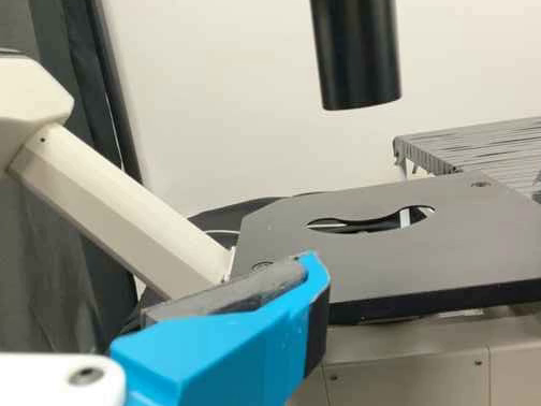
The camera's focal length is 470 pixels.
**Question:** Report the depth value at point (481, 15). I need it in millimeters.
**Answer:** That's 936 mm.

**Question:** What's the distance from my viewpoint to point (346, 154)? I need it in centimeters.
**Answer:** It's 103.2 cm away.

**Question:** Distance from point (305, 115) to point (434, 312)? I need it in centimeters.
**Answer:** roughly 82.8 cm

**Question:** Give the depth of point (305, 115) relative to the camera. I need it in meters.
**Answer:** The camera is 1.019 m from point (305, 115).

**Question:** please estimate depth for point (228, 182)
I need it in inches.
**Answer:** Around 42.4 in.

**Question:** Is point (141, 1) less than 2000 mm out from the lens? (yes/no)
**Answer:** yes

